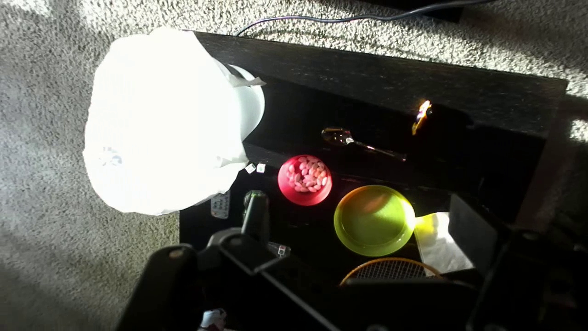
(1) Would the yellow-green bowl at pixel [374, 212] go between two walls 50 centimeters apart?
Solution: yes
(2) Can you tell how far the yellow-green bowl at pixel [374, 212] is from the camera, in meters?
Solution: about 0.813 meters
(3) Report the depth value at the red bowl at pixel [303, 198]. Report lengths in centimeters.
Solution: about 79.5 centimeters
